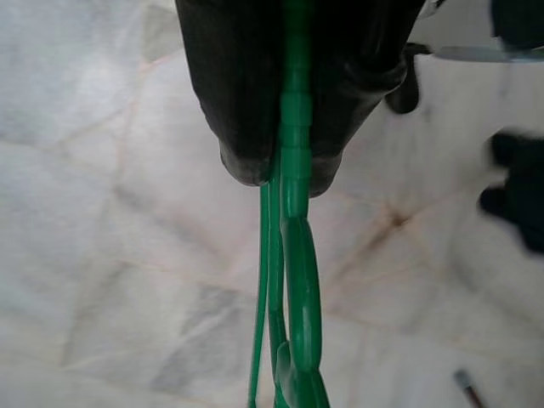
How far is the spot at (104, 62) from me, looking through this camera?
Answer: approximately 56.8 cm
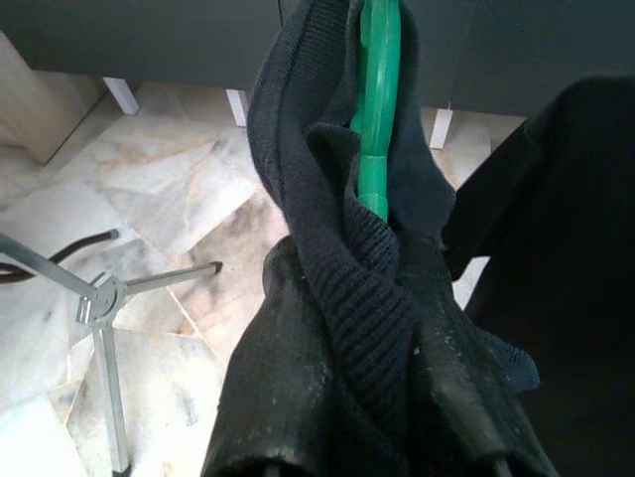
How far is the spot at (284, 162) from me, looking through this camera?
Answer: approximately 9.6 cm
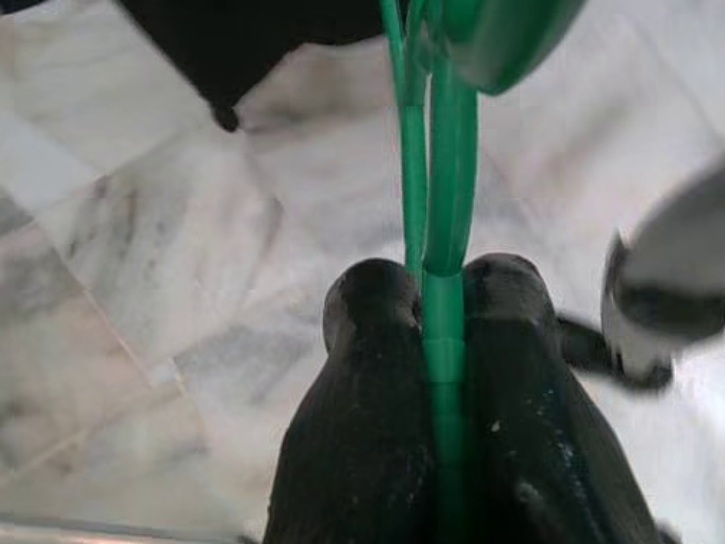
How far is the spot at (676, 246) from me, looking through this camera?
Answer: approximately 33.8 cm
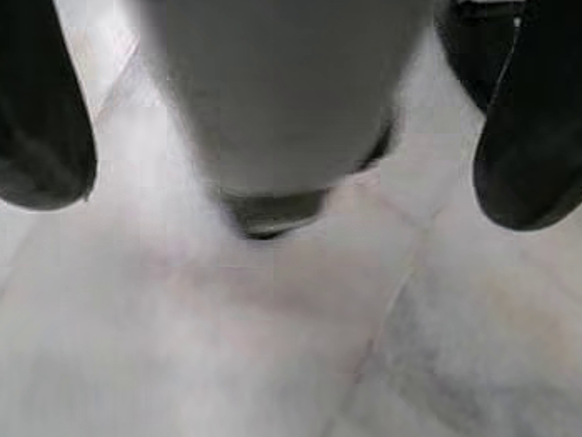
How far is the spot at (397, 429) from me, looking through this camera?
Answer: approximately 57.9 cm
